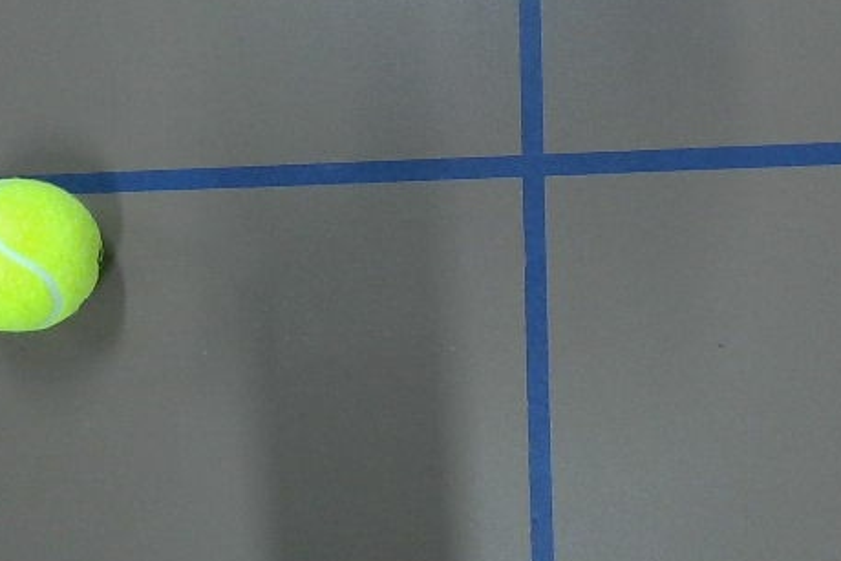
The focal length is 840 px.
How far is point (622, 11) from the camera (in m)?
0.386
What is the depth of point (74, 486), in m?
0.405
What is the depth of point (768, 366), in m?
0.375
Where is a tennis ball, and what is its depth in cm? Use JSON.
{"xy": [19, 240], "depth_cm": 34.7}
